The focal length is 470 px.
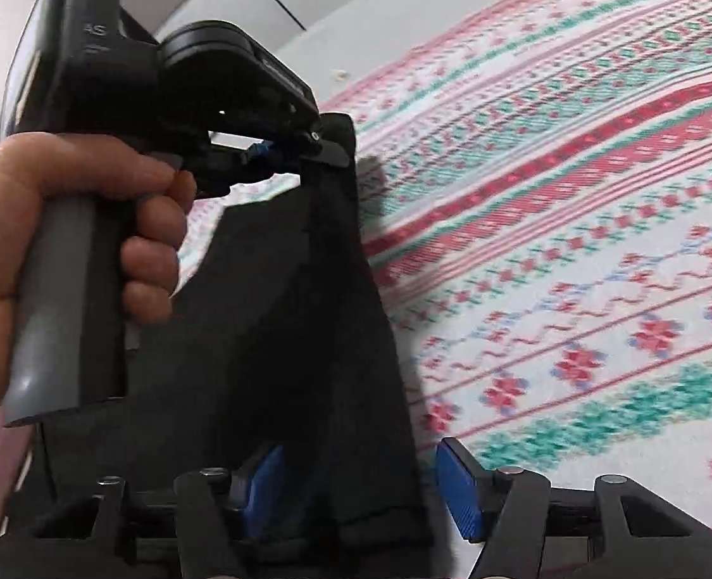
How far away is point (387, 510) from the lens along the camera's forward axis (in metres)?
0.13

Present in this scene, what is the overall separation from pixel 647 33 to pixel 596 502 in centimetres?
31.7

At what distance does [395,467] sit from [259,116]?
15.2cm

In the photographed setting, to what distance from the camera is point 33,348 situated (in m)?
0.14

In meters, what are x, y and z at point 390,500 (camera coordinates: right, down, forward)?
(0.010, 0.062, 0.132)

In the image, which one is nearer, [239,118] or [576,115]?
[239,118]

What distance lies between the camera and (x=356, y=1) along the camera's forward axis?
1095 millimetres

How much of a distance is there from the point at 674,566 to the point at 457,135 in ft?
0.96

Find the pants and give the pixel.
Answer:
(309,342)

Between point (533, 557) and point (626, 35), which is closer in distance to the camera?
point (533, 557)

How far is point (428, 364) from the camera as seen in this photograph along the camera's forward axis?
19.6cm

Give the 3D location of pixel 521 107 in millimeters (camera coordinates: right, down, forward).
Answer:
(104, -118, 277)

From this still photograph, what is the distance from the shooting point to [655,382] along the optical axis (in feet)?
0.42

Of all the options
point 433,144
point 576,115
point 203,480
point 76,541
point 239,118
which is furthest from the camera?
point 433,144

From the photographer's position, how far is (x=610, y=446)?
0.13 meters

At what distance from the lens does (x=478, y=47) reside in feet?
1.28

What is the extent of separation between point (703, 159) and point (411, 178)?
7.15 inches

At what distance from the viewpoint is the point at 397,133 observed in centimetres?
36.1
